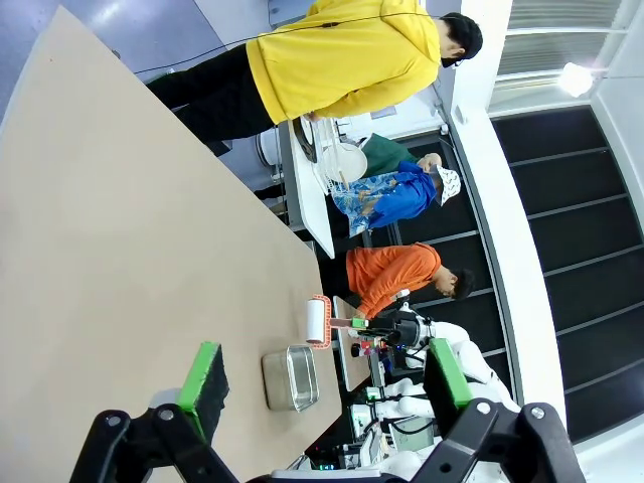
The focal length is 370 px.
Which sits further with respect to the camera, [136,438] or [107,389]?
[107,389]

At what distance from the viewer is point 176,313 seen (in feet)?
1.40

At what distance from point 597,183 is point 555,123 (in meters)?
0.89

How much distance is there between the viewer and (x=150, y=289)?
15.26 inches

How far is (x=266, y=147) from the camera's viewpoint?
10.390ft

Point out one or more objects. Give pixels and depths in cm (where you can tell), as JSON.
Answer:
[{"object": "round white plate", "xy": [349, 162]}, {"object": "smaller white table", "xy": [302, 192], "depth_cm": 147.8}]

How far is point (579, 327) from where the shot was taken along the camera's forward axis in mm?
3201

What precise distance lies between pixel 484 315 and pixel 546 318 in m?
0.69

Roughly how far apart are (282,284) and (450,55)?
3.526 feet

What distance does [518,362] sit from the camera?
327.2 centimetres

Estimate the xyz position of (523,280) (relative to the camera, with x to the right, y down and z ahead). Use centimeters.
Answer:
(209.9, 34.6, 338.9)

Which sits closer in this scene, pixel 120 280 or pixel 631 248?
pixel 120 280

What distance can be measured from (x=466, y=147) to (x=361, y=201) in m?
2.17

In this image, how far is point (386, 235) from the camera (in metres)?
4.35

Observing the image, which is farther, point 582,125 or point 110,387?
point 582,125

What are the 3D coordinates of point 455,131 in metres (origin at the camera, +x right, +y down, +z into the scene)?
(1.526, -1.314, 3.837)

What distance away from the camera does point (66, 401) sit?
0.23 meters

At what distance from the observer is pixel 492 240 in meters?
3.55
